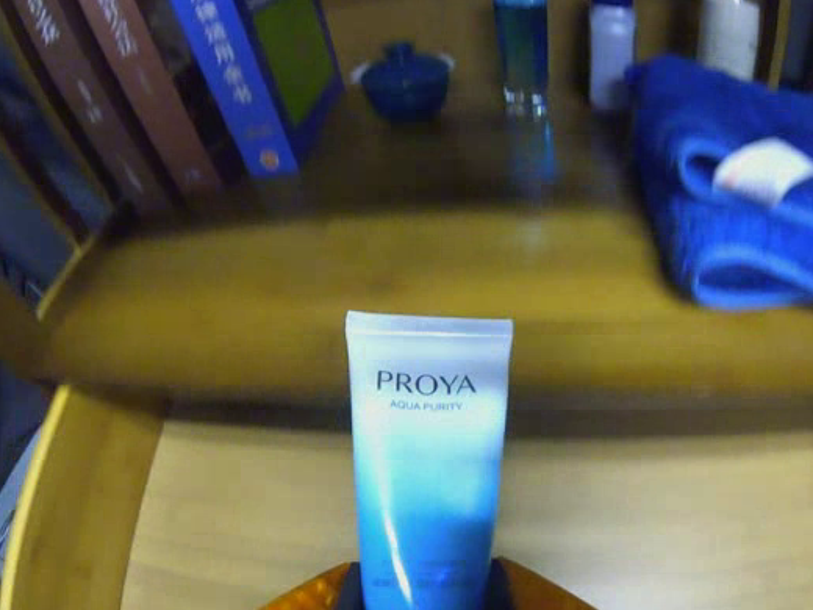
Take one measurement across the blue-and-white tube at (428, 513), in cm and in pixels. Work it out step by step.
True size ≈ 3.6 cm
Endpoints: (356, 510), (495, 517)
Size in the image = sqrt((495 - 356)^2 + (517 - 510)^2) = 139 px
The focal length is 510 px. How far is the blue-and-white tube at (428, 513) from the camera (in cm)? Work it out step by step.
Distance = focal length * true size / size in the image = 510 * 3.6 / 139 = 13.2 cm
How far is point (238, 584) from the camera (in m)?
0.264
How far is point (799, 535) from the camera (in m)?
0.238
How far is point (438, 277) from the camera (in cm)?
23.8
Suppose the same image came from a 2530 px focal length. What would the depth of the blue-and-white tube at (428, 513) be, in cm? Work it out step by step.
Distance = focal length * true size / size in the image = 2530 * 3.6 / 139 = 65.5 cm
